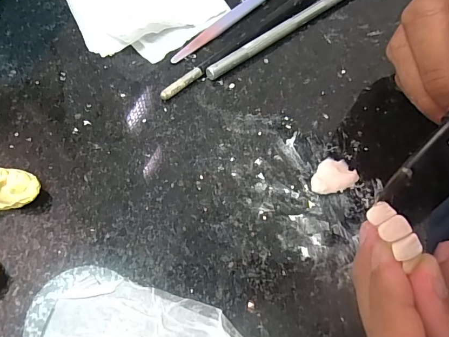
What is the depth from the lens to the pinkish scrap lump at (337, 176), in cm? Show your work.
Edges: (311, 178), (358, 178)
Real size across the line of sight ≈ 2.4 cm
Size in pixels = 358 − 311 = 47 px
Focal length ≈ 360 px
Depth = focal length × real size ÷ size in pixels = 360 × 2.4 ÷ 47 = 18.4 cm
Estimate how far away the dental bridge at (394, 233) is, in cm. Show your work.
Edges: (375, 203), (417, 263)
Real size across the line of sight ≈ 2.6 cm
Size in pixels = √((417 − 375)² + (263 − 203)²) = 73 px
Depth = focal length × real size ÷ size in pixels = 360 × 2.6 ÷ 73 = 12.8 cm
